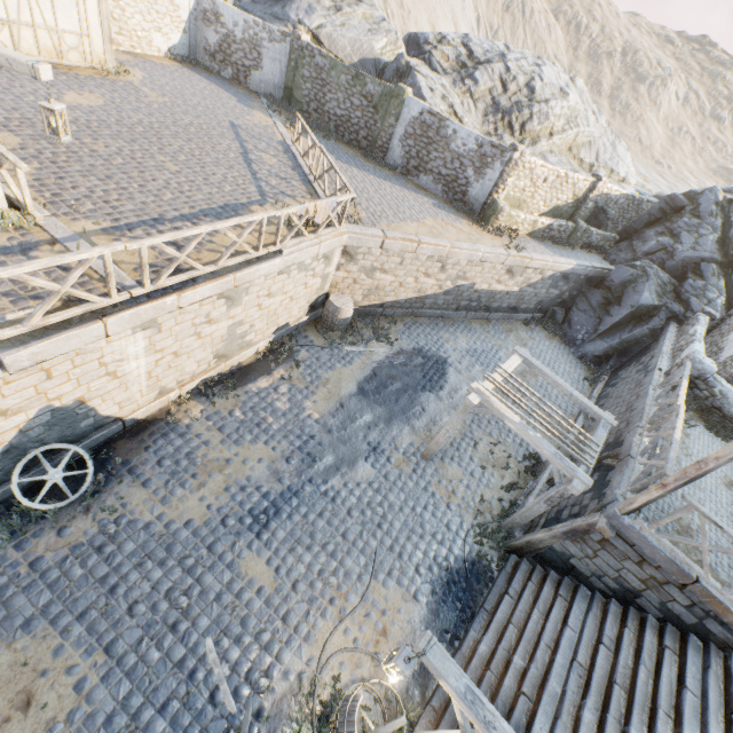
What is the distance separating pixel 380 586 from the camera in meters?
7.93

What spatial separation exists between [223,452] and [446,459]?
6.24 m

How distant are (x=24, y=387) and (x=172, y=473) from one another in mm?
3234

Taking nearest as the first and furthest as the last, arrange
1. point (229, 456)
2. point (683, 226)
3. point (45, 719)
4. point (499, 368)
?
point (45, 719)
point (229, 456)
point (499, 368)
point (683, 226)

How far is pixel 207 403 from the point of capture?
9.61 m

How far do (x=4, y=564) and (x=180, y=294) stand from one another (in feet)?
17.9

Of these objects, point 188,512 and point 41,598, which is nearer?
point 41,598

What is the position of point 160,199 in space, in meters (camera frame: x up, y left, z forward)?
(4.31, 5.32, 9.48)

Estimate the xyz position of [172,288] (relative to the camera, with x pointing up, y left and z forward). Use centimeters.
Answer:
(158, 391, 738)

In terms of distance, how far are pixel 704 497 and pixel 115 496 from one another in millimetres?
12863

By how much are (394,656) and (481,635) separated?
377cm

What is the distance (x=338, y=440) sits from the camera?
10172mm

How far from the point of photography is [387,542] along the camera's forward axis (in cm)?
865

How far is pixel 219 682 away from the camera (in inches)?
239

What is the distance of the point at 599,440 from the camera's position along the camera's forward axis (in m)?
9.05

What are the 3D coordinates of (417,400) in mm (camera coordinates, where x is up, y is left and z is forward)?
(-1138, -1717, 12344)

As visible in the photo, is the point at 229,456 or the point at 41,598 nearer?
the point at 41,598

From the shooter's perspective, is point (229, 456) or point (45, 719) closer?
point (45, 719)

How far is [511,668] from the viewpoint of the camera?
23.0ft

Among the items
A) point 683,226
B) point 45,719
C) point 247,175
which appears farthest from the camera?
point 683,226

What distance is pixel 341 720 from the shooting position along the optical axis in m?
5.76

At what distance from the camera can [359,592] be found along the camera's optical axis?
7707mm

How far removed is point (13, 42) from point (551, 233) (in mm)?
22726
